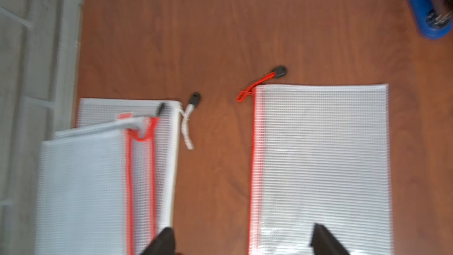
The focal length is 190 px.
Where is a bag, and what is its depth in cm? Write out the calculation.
Position in the image: (320, 181)
Edge pixels: (250, 181), (389, 176)
Span in pixels = √((389 − 250)² + (181 − 176)²) = 139 px
Physical span ≈ 17.8 cm
Distance from the camera = focal length × physical span ÷ span in pixels = 190 × 17.8 ÷ 139 = 24.3 cm
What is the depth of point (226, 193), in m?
0.273
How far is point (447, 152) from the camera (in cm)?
24.0
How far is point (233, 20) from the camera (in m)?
0.309
